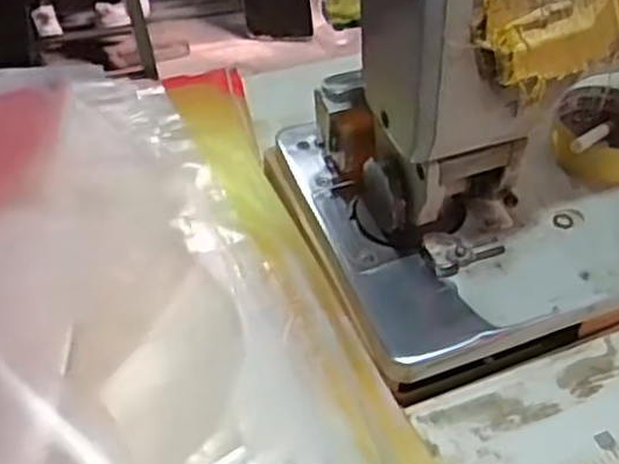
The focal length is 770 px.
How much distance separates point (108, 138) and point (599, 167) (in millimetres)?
344

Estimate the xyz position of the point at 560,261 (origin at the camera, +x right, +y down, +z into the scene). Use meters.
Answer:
(0.165, 0.020, 0.485)

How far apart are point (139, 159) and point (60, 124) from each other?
5.4cm

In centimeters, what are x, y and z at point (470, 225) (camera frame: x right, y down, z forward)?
(11.2, -0.4, 51.9)

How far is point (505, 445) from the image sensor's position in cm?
44.8

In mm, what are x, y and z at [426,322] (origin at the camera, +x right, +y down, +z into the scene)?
(72, 55, 462)

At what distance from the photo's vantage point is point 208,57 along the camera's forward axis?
2144 millimetres

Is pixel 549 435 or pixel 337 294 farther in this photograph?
pixel 337 294

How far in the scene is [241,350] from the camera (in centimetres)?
46.9

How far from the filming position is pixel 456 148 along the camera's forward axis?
0.439m

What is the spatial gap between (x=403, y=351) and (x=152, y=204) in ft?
0.649

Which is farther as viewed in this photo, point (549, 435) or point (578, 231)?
point (578, 231)

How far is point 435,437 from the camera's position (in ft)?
1.494

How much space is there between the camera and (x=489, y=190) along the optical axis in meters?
0.502

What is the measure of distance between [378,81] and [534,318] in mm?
170

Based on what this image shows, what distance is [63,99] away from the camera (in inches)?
21.60

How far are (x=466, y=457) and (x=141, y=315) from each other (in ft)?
0.695

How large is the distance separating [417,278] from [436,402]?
79 mm

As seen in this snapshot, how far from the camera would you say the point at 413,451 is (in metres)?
0.428

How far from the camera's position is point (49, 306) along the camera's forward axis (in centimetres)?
44.9
